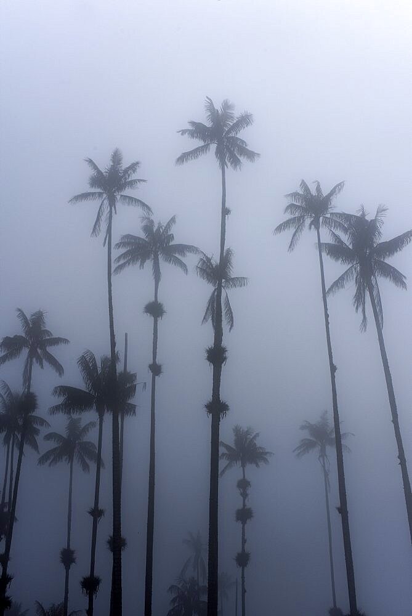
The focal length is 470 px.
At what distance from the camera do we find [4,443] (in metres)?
46.8

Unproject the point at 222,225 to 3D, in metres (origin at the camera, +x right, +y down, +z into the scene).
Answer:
(1.05, -5.21, 29.67)

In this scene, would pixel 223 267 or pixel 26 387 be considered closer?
pixel 223 267

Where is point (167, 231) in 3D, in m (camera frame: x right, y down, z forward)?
(-2.90, -5.68, 34.97)

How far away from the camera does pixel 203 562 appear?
255ft

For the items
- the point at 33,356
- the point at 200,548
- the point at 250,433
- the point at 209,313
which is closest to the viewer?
the point at 209,313

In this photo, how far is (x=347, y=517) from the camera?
24125 millimetres

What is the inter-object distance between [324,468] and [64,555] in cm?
2938

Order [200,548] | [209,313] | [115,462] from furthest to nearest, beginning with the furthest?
[200,548], [209,313], [115,462]

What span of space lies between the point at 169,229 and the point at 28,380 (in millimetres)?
19478

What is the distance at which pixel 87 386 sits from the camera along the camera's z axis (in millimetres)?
29812

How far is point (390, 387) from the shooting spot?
2602cm

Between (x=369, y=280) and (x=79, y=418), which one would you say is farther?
(x=79, y=418)

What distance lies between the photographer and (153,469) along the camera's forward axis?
1135 inches

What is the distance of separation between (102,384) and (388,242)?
64.2 ft

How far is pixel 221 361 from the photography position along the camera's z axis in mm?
25266

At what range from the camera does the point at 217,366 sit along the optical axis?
82.8ft

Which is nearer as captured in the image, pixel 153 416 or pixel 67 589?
pixel 153 416

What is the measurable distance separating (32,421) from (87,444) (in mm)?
7047

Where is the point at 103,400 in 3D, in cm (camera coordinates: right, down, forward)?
(-639, 576, 2908)

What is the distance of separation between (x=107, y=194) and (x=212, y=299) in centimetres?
1047

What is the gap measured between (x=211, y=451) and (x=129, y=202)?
1866 centimetres

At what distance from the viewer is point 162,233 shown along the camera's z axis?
34844mm
